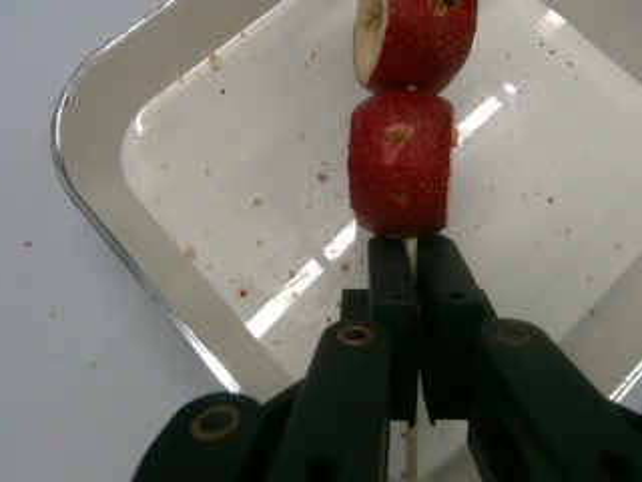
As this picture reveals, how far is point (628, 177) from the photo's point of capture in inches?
4.62

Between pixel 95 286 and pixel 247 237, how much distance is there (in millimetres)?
44

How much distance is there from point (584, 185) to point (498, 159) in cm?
2.6

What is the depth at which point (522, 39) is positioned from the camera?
130 millimetres

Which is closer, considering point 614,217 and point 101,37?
point 614,217

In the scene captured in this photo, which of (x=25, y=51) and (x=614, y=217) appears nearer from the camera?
(x=614, y=217)

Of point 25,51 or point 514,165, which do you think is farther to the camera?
point 25,51

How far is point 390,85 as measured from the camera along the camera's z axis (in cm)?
8.6

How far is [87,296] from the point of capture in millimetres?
125

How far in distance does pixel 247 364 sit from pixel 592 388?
0.077 meters

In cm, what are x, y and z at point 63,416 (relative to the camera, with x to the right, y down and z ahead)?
(-6.6, 4.5, 11.8)

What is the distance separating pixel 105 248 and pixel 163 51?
5.8 cm

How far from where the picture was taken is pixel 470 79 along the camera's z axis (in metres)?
0.128

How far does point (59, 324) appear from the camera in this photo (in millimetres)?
124

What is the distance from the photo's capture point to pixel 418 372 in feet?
0.277

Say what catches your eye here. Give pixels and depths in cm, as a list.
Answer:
- white tray (117, 71): 12.4 cm
- skewer (412, 256): 9.3 cm

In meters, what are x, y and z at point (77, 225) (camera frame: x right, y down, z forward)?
(-0.069, -0.004, 0.130)

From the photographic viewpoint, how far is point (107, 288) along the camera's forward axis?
0.125m
